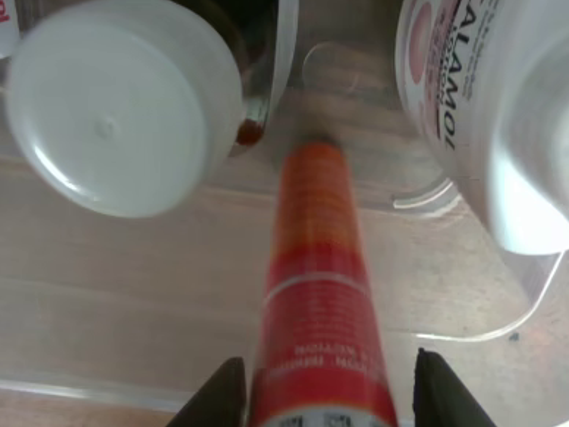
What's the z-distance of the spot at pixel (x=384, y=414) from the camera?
3.0in.
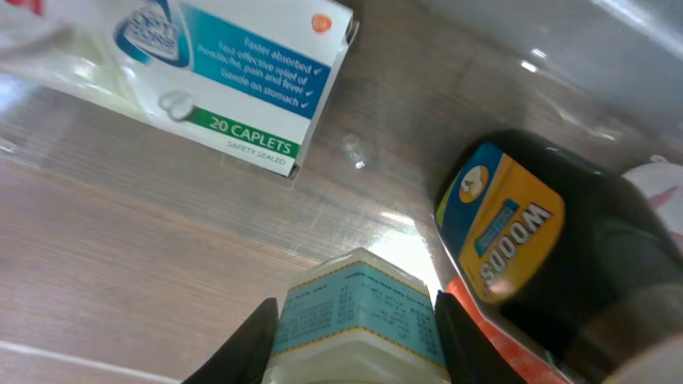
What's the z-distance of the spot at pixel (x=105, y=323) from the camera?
6.8in.
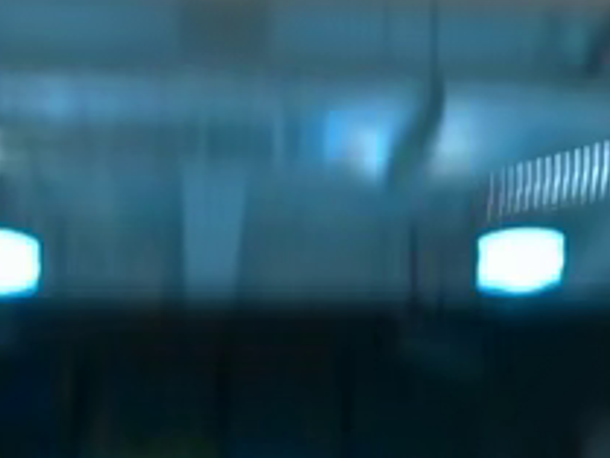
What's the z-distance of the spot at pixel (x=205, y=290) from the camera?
49.3in.
